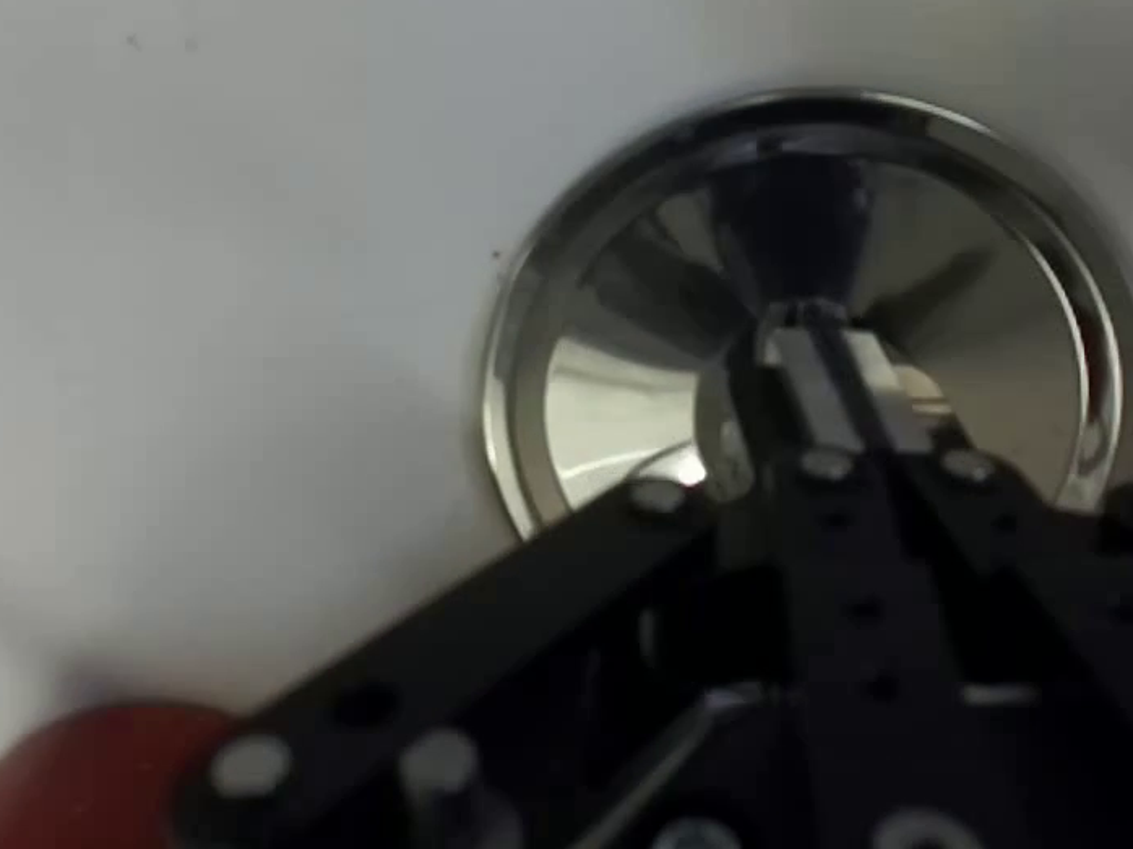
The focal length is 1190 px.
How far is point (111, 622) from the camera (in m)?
0.205
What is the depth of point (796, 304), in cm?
17.7
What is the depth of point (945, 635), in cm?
9.5
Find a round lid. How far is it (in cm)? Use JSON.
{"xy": [849, 200], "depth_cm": 17.3}
